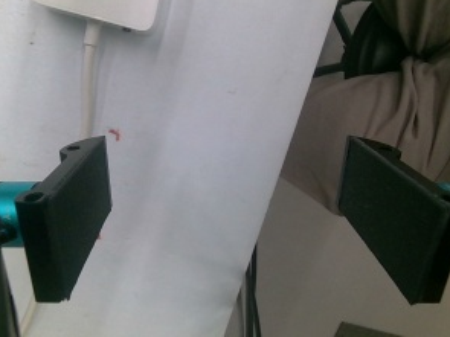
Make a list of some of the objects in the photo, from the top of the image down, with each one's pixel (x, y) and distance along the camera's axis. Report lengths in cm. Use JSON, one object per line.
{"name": "white cable", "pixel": [93, 28], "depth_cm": 24.0}
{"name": "white cable", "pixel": [25, 324], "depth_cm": 31.5}

